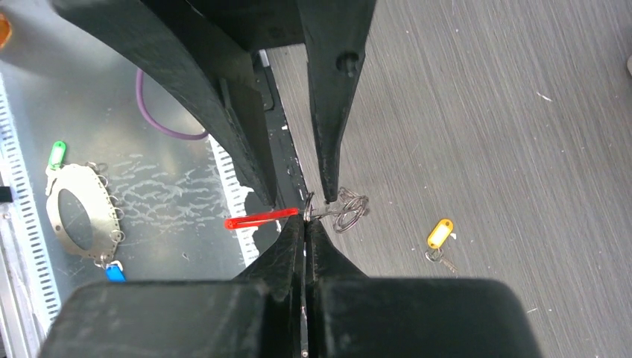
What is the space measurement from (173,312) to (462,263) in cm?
51.7

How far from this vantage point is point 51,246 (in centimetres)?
55.1

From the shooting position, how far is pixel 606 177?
457 millimetres

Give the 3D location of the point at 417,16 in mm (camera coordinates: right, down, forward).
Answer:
(161, -253, 488)

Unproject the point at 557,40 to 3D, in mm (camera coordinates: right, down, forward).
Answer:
(359, -208, 465)

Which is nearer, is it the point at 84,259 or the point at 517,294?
the point at 517,294

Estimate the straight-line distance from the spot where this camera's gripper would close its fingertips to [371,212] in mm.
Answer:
358

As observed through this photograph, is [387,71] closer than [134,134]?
Yes

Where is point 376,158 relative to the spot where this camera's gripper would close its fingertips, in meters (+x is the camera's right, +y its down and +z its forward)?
(0.102, -0.056, 0.344)

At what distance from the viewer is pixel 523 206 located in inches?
18.47

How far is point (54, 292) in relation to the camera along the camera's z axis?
550mm

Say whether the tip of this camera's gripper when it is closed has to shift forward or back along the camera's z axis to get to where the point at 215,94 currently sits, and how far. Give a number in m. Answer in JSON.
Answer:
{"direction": "back", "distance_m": 0.037}

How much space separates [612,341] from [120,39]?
0.659m

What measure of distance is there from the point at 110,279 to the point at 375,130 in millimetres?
495

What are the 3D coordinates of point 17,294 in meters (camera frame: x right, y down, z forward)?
(-0.515, 0.196, 0.558)

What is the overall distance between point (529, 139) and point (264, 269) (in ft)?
1.690

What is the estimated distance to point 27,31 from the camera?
56.1 cm

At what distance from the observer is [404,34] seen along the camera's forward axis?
490mm

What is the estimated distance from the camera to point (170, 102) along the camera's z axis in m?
0.529

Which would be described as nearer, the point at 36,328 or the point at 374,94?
the point at 374,94

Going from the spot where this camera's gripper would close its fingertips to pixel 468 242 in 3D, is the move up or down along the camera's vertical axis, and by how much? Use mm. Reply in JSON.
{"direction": "down", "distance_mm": 70}

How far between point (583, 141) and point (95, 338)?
0.601 meters

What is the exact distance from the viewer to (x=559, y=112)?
0.464 metres

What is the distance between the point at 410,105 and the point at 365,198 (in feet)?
0.511

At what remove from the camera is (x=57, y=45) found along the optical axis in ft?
1.820
